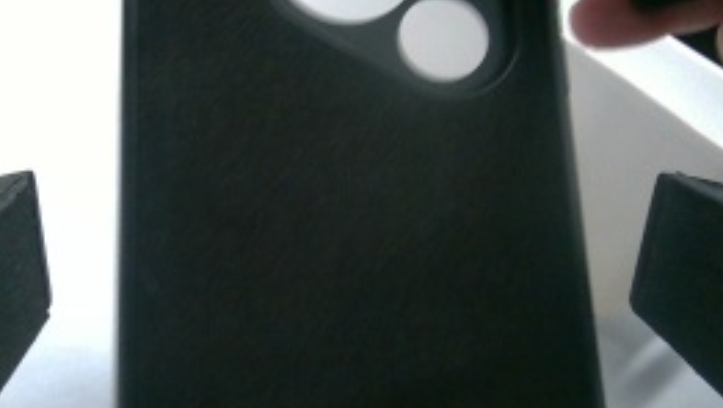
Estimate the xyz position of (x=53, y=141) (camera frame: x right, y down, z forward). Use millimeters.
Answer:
(-121, -24, 221)

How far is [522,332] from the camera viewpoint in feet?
0.365

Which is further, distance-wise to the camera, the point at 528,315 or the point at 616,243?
the point at 616,243

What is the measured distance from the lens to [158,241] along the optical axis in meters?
0.098

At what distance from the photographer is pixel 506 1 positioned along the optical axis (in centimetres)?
12.3

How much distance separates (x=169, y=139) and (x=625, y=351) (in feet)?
0.786

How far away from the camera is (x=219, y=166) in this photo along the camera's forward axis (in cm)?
10.3

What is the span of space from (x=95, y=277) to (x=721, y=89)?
0.284m

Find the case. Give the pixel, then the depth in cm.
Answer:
(340, 268), 10.6 cm

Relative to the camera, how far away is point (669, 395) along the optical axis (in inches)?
10.52

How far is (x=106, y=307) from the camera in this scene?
0.182 meters

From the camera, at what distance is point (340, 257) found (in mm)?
106

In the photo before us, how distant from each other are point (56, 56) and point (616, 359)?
0.922ft

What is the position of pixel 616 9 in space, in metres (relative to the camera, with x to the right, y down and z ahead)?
(0.069, -0.053, 0.172)

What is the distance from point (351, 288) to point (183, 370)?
32 millimetres

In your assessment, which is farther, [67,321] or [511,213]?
[67,321]

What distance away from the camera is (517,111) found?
0.118 metres
